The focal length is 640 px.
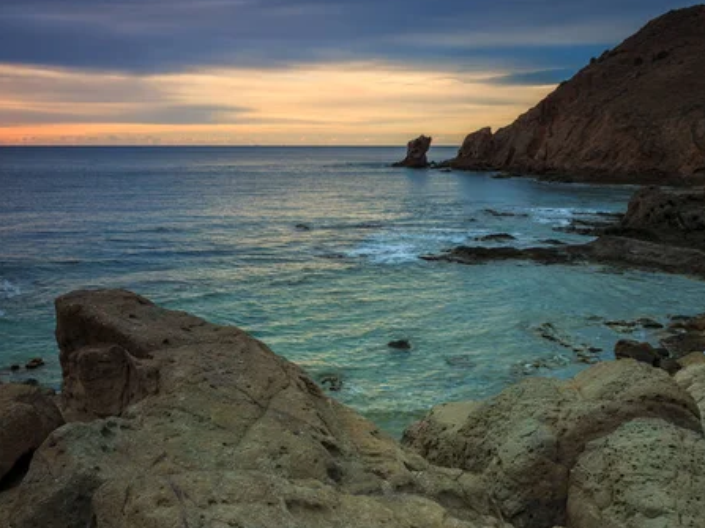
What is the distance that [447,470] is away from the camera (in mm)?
6071

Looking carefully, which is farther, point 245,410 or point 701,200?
point 701,200

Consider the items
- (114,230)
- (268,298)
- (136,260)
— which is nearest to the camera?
(268,298)

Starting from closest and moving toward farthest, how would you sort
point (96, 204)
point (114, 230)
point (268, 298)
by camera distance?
point (268, 298)
point (114, 230)
point (96, 204)

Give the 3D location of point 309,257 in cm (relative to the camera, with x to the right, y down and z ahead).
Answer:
(-204, -29, 3017)

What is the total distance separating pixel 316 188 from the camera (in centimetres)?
7899

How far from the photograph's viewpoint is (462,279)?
25.0m

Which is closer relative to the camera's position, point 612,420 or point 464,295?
point 612,420

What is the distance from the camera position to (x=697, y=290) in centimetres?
2213

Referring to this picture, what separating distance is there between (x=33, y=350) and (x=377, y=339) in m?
9.02

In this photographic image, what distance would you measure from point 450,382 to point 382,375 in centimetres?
156

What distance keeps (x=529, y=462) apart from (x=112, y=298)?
5418 millimetres

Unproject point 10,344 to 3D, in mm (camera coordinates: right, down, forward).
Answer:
(-9103, 2138, 16426)

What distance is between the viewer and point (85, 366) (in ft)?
22.8

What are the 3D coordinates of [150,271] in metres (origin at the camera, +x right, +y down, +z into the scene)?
(-8.57, 0.34, 26.58)

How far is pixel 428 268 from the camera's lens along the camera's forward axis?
1073 inches

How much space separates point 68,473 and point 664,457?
224 inches

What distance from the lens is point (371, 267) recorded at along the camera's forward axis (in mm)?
27901

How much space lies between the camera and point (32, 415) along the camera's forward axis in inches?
212

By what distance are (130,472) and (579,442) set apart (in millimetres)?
4973

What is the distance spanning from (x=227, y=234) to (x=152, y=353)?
31352mm

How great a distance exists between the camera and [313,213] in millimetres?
50450

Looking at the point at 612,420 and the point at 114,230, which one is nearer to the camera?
the point at 612,420
